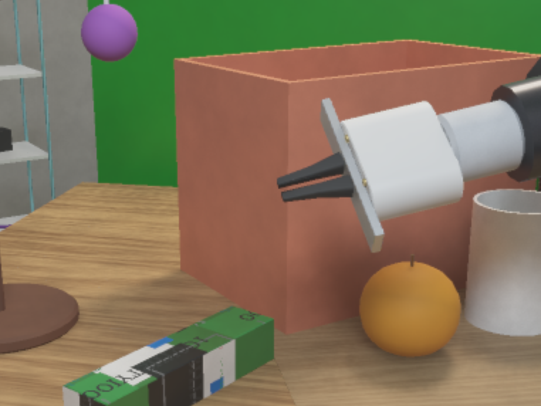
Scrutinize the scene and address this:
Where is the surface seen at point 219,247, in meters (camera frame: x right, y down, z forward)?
(-0.050, 0.043, 0.868)

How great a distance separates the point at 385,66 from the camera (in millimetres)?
1029

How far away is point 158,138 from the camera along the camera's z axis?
53.49 inches

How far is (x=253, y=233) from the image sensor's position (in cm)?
81.0

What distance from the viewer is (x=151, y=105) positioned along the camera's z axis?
4.420 ft

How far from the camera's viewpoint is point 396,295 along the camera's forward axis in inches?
28.10

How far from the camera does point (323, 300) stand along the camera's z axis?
802mm

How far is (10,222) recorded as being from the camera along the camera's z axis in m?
2.54

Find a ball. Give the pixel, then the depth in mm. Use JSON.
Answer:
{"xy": [108, 33], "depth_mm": 667}

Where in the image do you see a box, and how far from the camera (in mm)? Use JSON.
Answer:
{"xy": [166, 376], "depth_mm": 633}

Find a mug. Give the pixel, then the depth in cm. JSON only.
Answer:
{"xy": [516, 261], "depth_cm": 77.3}

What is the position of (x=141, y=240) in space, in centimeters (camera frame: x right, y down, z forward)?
(-15.2, 4.4, 104.5)

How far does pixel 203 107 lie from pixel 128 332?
224 mm

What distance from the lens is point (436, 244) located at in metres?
0.86
